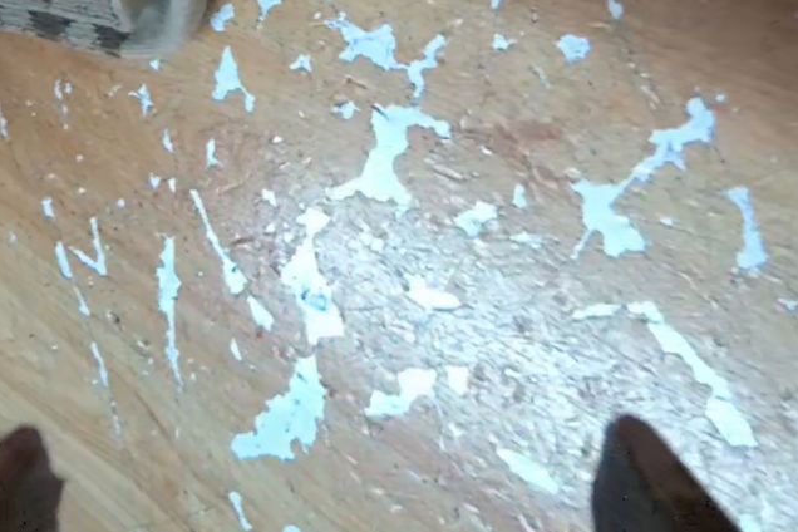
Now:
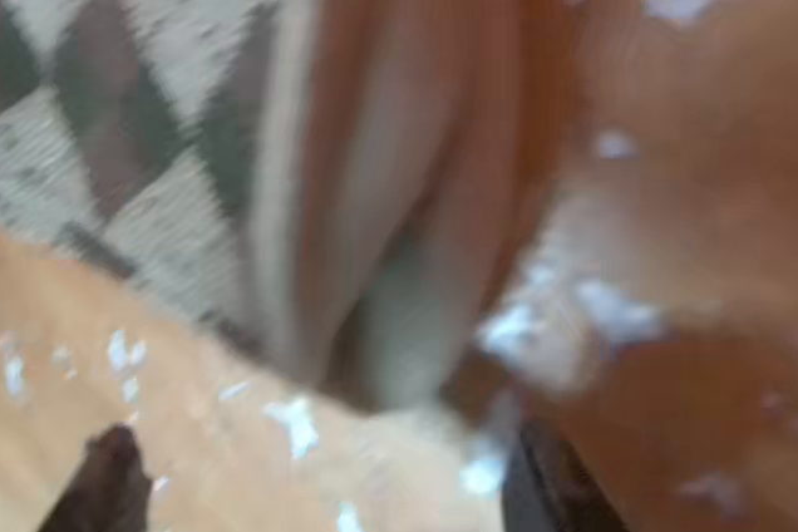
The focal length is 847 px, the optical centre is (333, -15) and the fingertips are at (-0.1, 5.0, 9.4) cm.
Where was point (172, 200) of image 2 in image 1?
out of view
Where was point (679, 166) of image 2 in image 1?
out of view
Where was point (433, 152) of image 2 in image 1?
out of view
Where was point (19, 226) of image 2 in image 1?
[6, 23]
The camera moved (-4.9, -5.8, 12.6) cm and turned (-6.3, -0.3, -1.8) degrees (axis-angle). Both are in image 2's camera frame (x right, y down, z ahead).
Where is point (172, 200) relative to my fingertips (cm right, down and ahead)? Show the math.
Same point in image 1: out of view, so can't triangulate
Depth by eye ≈ 11.6 cm
Right of the camera ≈ -2.2 cm
Down from the camera ≈ 2.7 cm
From the fingertips = (right, down, depth) - fingertips = (-2.2, 2.7, 11.6) - (-0.1, 5.0, 9.4) = (-2.1, -2.3, 2.2) cm
Is that point where the fingertips would close? no
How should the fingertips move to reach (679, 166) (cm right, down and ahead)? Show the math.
Same point in image 1: out of view, so can't triangulate
Depth by eye ≈ 9.2 cm
Right of the camera ≈ 3.8 cm
Down from the camera ≈ 1.8 cm
From the fingertips = (right, down, depth) - fingertips = (3.8, 1.8, 9.2) - (-0.1, 5.0, 9.4) = (3.9, -3.2, -0.2) cm
Is that point where the fingertips would close? no
